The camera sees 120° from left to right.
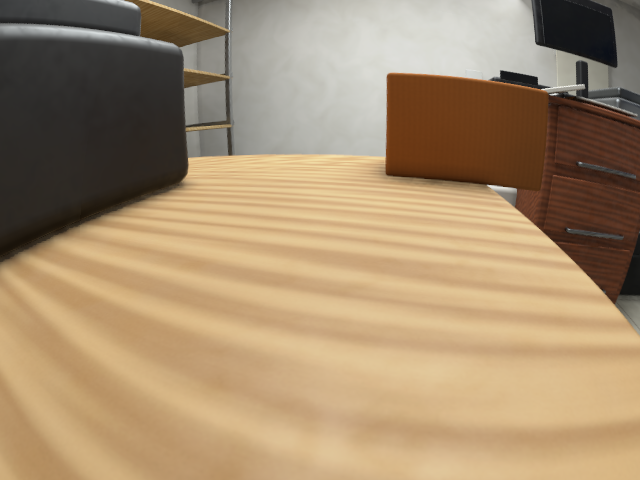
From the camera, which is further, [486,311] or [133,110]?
[133,110]

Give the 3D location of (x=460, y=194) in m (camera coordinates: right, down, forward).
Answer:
(0.215, -0.070, 0.431)

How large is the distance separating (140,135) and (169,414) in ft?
1.456

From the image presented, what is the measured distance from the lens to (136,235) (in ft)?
0.908

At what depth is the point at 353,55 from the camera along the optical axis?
113.28 inches

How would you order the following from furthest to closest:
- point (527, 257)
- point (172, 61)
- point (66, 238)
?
point (172, 61)
point (66, 238)
point (527, 257)

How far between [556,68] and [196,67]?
4.374 metres

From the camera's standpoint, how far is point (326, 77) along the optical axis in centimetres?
304.5

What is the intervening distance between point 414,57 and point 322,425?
343.6 cm

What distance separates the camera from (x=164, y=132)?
452 mm

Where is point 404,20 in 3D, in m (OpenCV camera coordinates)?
(0.899, -2.335, 2.581)

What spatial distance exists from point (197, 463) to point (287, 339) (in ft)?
0.240

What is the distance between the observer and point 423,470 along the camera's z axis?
73mm

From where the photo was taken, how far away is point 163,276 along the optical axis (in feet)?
0.644

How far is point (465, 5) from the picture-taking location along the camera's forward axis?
231.9 centimetres

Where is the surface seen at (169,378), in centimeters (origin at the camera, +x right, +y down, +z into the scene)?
(-6.4, 5.9, 11.0)

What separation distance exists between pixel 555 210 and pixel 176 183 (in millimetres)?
1414

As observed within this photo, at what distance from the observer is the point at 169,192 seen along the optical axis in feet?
1.555

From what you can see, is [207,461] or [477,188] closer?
[207,461]

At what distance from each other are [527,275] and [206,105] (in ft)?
13.516

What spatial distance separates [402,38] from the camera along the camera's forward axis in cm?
266.8

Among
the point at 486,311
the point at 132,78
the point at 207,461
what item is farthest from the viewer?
the point at 132,78
